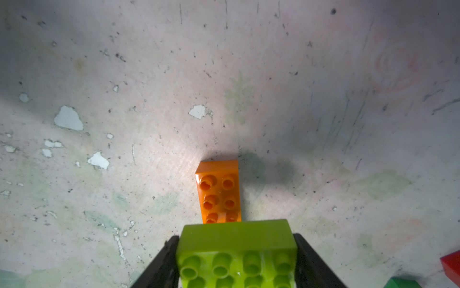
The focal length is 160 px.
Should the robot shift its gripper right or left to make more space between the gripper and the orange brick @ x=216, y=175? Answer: right
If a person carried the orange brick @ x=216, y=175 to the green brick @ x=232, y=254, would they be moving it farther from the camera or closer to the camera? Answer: closer
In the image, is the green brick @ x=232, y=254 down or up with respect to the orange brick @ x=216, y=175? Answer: down
